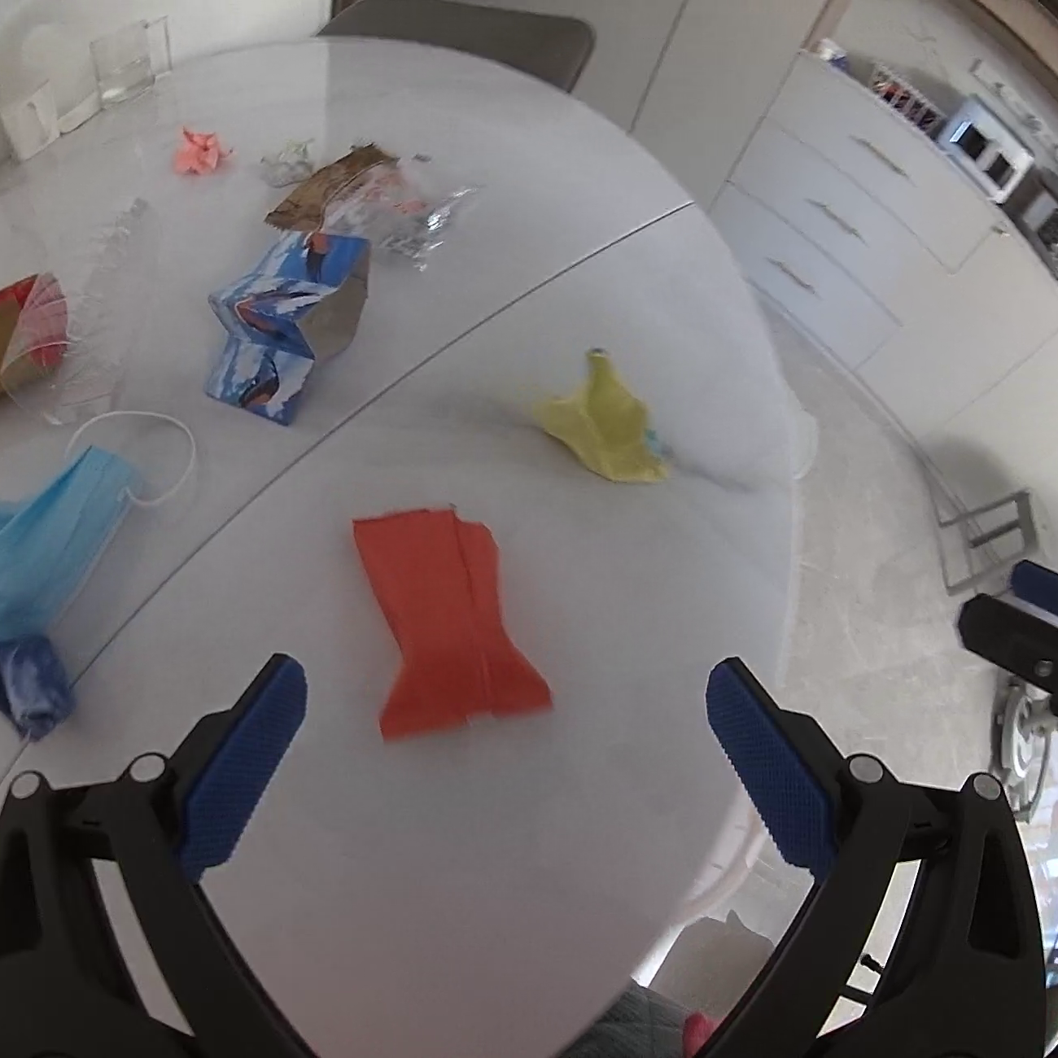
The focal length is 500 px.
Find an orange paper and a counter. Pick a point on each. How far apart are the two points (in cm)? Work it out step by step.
Orange paper: at (455, 619), depth ≈ 15.4 cm
Counter: at (433, 855), depth ≈ 14.4 cm
Offset across the image ≈ 8.4 cm
Depth offset = 15.4 − 14.4 = 1.0 cm
Total distance = √(offset across the image² + depth offset²) = √(8.4² + 1.0²) = 8.5 cm
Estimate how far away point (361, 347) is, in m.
0.214
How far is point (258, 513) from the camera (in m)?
0.176
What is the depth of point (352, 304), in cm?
19.8
